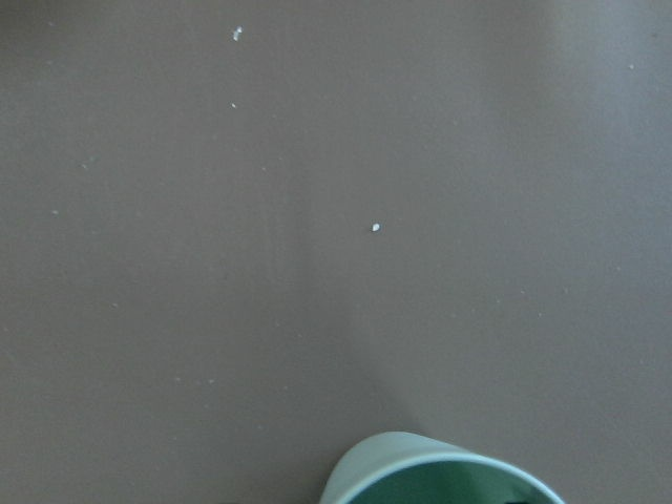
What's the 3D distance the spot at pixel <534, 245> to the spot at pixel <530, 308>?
About 2.9 cm apart.
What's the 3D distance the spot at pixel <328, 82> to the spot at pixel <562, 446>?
About 19.1 cm apart.
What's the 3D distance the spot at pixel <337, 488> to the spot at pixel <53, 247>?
About 15.5 cm apart.
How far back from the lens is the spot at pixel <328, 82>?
It's roughly 22.9 cm from the lens.
